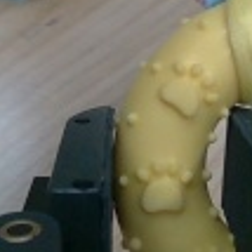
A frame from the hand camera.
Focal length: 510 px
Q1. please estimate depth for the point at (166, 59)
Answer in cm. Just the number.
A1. 9.4

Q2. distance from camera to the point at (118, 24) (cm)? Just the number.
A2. 23.0

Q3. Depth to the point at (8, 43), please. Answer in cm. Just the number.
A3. 22.5

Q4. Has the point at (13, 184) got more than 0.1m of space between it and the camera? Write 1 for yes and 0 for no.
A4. 1

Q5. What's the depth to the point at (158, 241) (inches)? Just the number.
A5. 3.6

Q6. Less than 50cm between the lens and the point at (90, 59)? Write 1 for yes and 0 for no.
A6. 1

